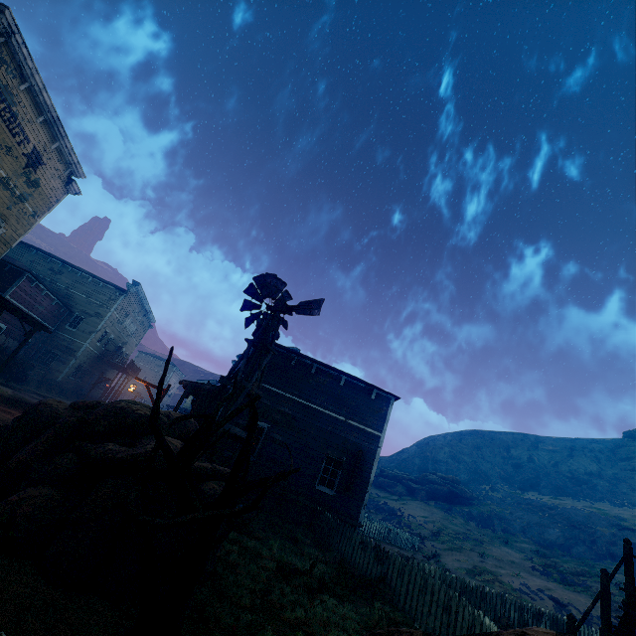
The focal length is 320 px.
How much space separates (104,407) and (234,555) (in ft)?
13.2

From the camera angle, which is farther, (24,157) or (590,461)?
(590,461)

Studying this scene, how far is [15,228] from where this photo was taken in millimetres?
17734

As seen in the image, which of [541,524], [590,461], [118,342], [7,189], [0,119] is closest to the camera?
[0,119]

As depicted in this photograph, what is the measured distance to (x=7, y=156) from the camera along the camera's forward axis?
15.4 m

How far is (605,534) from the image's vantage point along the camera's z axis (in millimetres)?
35750

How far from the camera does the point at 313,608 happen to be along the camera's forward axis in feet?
18.7

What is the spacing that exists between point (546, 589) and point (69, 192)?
40.9 m

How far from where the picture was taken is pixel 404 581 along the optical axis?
26.6 feet

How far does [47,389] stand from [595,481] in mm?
76751

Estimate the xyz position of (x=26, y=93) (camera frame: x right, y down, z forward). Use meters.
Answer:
(-13.55, -10.41, 14.77)

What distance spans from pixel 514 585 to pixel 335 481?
18.0 metres

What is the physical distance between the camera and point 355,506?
14.6 m

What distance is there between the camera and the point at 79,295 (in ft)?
103

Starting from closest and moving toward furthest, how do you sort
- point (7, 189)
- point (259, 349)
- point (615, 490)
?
1. point (259, 349)
2. point (7, 189)
3. point (615, 490)

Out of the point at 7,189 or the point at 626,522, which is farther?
the point at 626,522

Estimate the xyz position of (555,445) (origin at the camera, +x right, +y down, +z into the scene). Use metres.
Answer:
(46.56, 25.09, 62.47)

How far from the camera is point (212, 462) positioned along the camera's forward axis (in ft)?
30.2

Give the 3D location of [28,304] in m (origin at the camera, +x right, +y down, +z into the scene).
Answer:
(-22.42, -1.04, 24.61)

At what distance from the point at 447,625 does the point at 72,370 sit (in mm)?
34866

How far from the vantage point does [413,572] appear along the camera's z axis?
7.96 metres

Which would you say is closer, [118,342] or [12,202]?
[12,202]

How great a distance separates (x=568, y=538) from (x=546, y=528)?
261 cm
